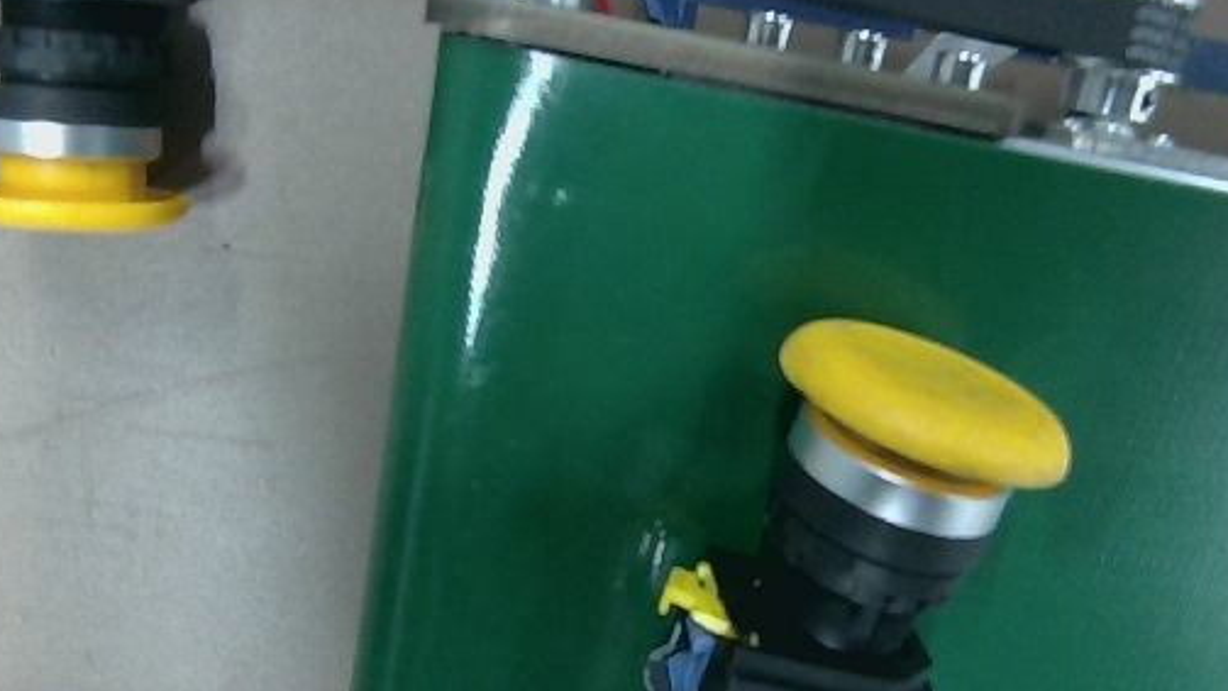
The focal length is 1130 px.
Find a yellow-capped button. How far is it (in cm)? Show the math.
Pixel: (916, 399)
Opposite edges: (782, 348), (1069, 459)
Apparent size = sqrt((1069 - 782)^2 + (459 - 348)^2) = 308 px
Physical size ≈ 4.1 cm
Depth = focal length * physical size / apparent size = 1130 * 4.1 / 308 = 15.0 cm
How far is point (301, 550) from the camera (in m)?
0.245
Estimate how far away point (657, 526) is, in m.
0.173
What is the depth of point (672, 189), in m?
0.156
